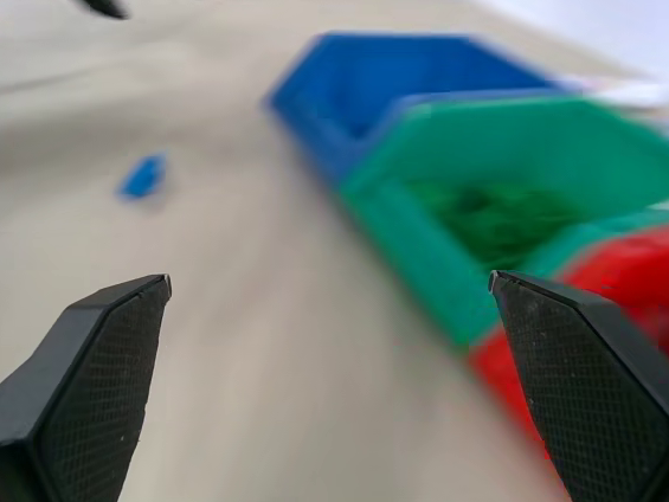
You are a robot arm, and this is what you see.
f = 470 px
Depth-wise, point (103,377) or point (7,73): which comes first? point (103,377)
Depth-wise, point (283,419) or point (110,410): which comes first? point (110,410)
From the camera, how far is point (621,310)? Round it. 8 centimeters
